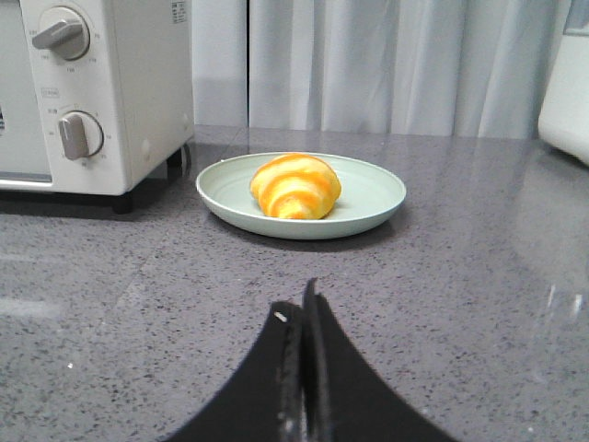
Operator: Which half, top or bottom, does the white appliance @ (97, 82) occupy after the frame is given a three-quarter turn anticlockwise?
Robot: top
Operator: To slide the white appliance @ (97, 82) to the nearest side edge of the photo, which way should it move, right or left?
Robot: left
